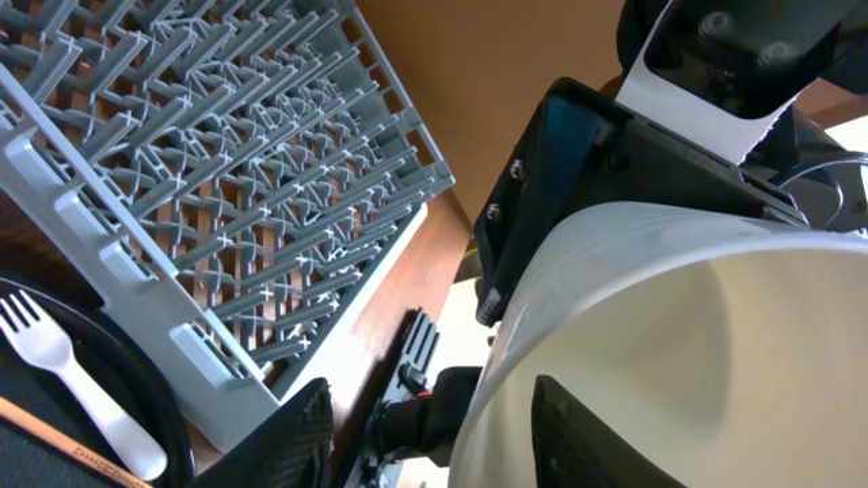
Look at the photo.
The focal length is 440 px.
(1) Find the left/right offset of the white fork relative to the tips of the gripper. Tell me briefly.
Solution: Close to 26.6 cm left.
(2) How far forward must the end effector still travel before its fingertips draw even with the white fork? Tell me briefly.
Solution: 16.2 cm.
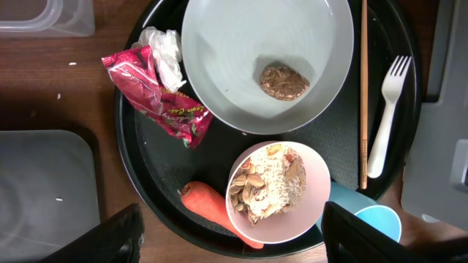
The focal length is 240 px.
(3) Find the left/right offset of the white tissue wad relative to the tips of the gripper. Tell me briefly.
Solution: Close to 6.4 cm left.
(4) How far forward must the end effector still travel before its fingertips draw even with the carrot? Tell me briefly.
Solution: 12.5 cm.
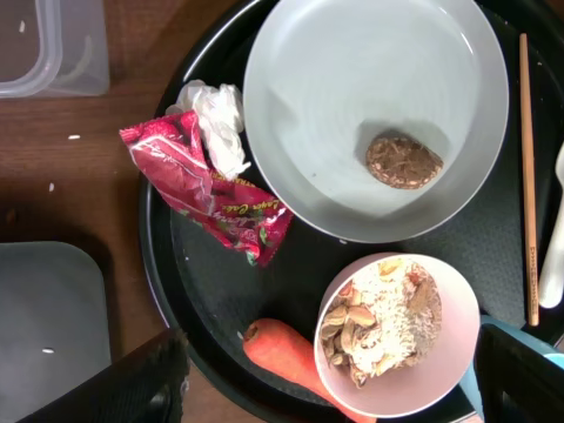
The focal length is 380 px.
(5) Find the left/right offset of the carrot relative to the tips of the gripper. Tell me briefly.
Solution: Close to 3.8 cm left.
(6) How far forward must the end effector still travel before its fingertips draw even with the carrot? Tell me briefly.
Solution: 11.9 cm.
